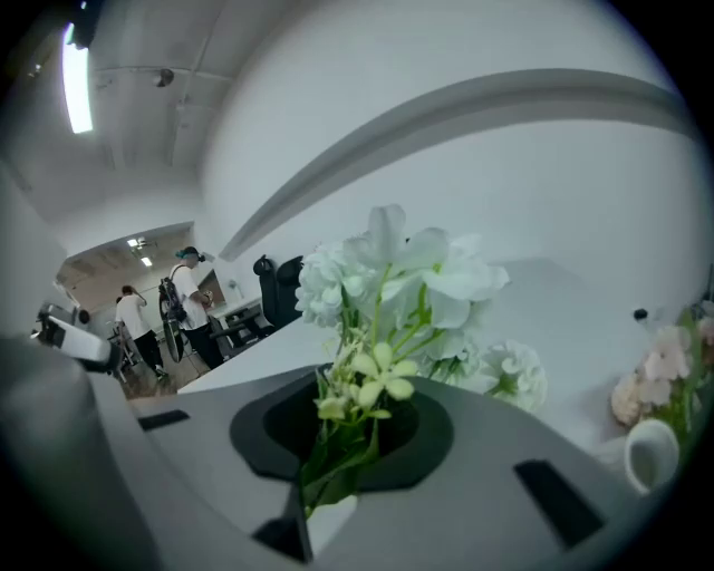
Input: Could you tell me how far apart the spot at pixel (254,336) and the spot at pixel (210,225) really are? I need it in inches. Just the number.
Output: 72.1
Input: What's nearer the camera in this picture, the spot at pixel (432,145) or the spot at pixel (210,225)?
Output: spot at pixel (432,145)
Input: Answer this for the image: the spot at pixel (254,336) closer to the camera than the spot at pixel (290,180)? (yes/no)
Output: No.
Input: Need the closer of the spot at pixel (218,186) and the spot at pixel (213,251) to the camera.
Output: spot at pixel (218,186)
Input: how far is the spot at pixel (218,186) from the spot at pixel (213,251) in real life
I need it in inches. Just the number.
Output: 39.4
Input: Give the depth of the spot at pixel (327,231) relative to the camera. I need it in inches. Just the number.
Output: 40.9
